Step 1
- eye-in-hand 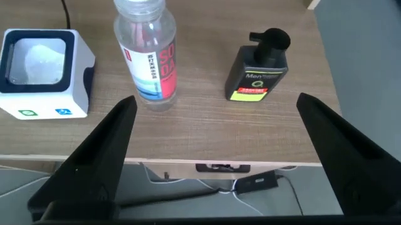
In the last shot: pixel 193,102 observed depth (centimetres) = 34.0
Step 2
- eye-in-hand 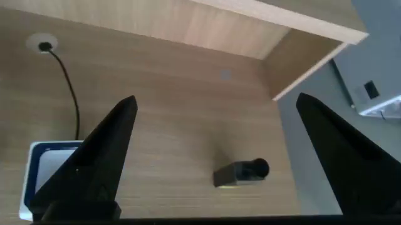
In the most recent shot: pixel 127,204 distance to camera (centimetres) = 35.7
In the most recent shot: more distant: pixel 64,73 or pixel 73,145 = pixel 64,73
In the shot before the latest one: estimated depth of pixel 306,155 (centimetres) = 32.4
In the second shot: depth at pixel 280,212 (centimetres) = 44.4
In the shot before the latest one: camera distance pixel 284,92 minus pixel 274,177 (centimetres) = -71.6
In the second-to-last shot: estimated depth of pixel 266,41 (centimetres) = 22.7
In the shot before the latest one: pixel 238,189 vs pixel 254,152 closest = pixel 254,152
